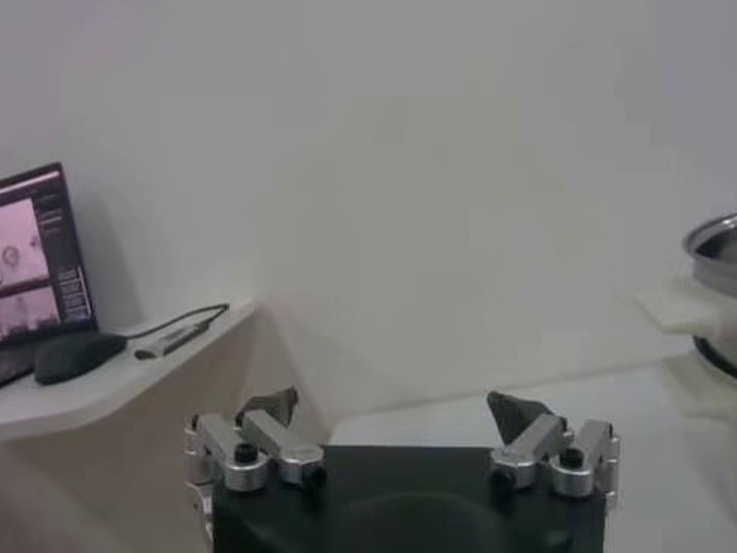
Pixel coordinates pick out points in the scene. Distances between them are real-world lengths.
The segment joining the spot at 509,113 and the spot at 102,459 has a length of 854 millimetres.
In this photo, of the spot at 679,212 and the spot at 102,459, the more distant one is the spot at 102,459.
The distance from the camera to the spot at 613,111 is 598 millimetres.
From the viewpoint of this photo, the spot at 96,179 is 770 millimetres away.
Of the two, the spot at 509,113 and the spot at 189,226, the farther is the spot at 189,226.
